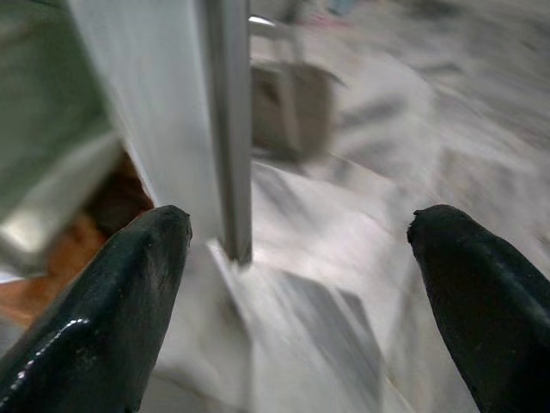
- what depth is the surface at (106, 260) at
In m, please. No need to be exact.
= 0.07
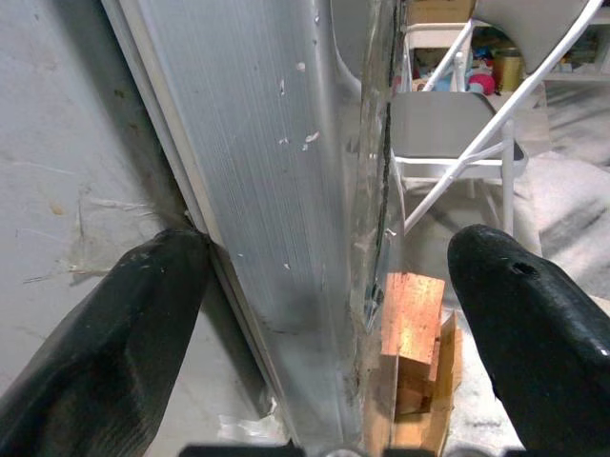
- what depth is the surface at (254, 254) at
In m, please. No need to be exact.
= 0.10
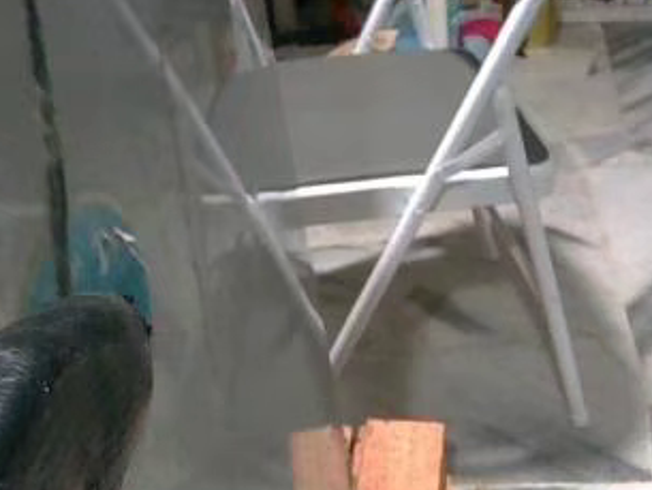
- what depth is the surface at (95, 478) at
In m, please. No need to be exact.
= 0.09
